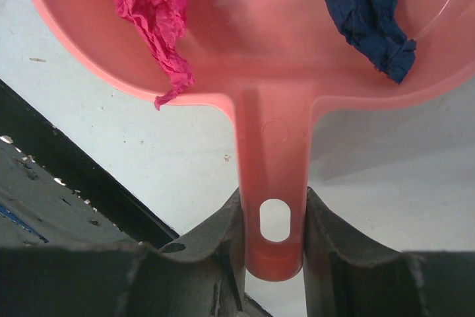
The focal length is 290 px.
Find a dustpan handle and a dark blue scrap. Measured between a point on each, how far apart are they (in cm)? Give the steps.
Dustpan handle: at (271, 110), depth ≈ 9.6 cm
Dark blue scrap: at (363, 16), depth ≈ 9.5 cm
Difference across the image ≈ 4.4 cm
Depth difference = 9.6 - 9.5 = 0.1 cm
Total distance = sqrt(difference across the image^2 + depth difference^2) = sqrt(4.4^2 + 0.1^2) = 4.4 cm
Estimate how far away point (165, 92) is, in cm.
9.3
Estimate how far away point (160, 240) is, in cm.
21.0
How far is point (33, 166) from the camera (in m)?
0.16
